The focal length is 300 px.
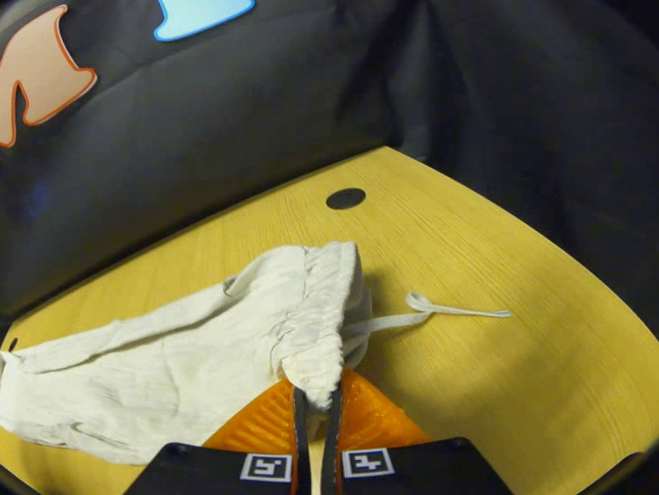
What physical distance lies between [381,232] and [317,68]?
34.8cm

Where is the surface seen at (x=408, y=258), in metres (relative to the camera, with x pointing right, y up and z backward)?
(0.075, -0.012, -0.266)

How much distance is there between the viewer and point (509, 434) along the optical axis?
0.115 m

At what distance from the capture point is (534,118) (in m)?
0.367

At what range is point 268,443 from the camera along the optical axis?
7.3 centimetres

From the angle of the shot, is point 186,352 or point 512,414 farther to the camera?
point 186,352

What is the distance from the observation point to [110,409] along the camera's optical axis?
6.59 inches

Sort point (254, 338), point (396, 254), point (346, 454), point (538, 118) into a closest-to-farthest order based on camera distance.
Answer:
point (346, 454)
point (254, 338)
point (396, 254)
point (538, 118)

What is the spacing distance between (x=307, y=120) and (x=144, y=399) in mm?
503

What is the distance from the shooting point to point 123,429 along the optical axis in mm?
150

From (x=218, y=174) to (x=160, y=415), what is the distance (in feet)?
1.379

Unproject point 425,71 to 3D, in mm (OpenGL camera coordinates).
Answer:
(202, 404, -461)

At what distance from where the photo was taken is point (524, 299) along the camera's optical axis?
0.623ft

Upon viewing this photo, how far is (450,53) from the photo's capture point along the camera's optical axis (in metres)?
0.421

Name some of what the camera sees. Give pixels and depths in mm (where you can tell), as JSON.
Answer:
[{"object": "elastic waistband", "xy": [325, 318], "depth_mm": 158}, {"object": "table", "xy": [544, 388]}]

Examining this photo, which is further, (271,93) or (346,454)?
(271,93)

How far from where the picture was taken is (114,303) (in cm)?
34.9

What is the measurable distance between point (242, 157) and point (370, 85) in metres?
0.281
